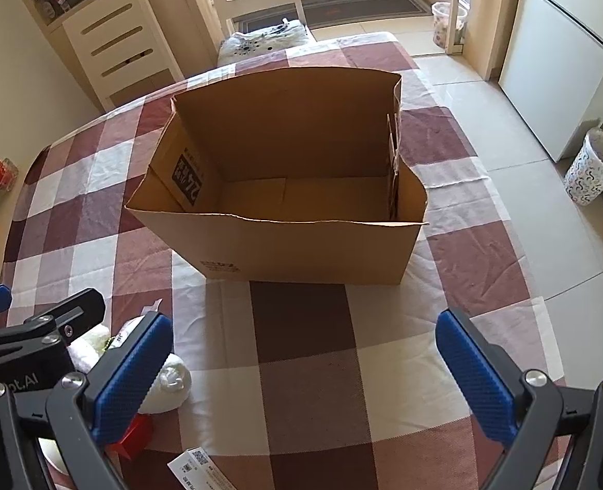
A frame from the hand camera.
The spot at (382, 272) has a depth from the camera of 296 mm.
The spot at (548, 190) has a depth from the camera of 1053 mm.
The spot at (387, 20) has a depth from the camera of 1725 mm.
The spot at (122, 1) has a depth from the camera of 736 mm.
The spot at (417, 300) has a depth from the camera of 319 mm.
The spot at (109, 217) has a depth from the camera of 445 mm.
